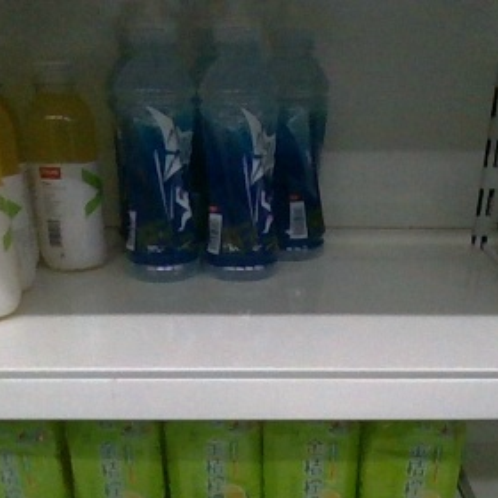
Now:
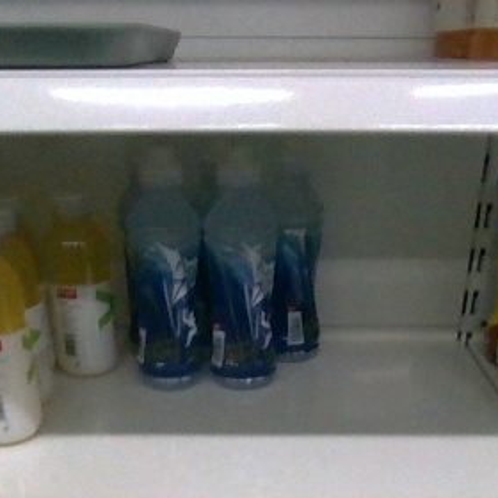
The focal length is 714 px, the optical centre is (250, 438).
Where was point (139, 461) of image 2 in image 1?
[127, 336]
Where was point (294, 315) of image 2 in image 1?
[296, 205]
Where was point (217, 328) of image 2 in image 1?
[214, 211]
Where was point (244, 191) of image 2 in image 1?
[243, 50]
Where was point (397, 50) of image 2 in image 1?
out of view
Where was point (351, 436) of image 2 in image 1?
[360, 316]
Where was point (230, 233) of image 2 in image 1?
[227, 98]
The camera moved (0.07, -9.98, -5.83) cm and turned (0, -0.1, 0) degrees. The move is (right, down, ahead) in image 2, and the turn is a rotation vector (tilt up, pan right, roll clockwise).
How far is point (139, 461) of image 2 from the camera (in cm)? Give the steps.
Match in image 1: (127, 336)
Lens distortion: small
With the camera's turn undone = (127, 336) rotated by (0, 0.1, 0) degrees = (128, 336)
Shift in y = 336 - 461 = -125 px
Pixels from centre = 336 - 438 = -102 px
Depth = (focal length · move down - pixels from centre · move ahead) / shift = (714 · (-9.98) - (-102) · (-5.83)) / (-125) = (-7125.72 - 594.66) / (-125) = -7720.38 / (-125) = 61.8 cm
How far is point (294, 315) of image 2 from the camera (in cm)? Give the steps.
Match in image 1: (296, 205)
Lens distortion: small
With the camera's turn undone = (296, 205) rotated by (0, 0.1, 0) degrees = (297, 205)
Shift in y = 205 - 315 = -110 px
Pixels from centre = 205 - 438 = -233 px
Depth = (focal length · move down - pixels from centre · move ahead) / shift = (714 · (-9.98) - (-233) · (-5.83)) / (-110) = (-7125.72 - 1358.39) / (-110) = -8484.11 / (-110) = 77.1 cm
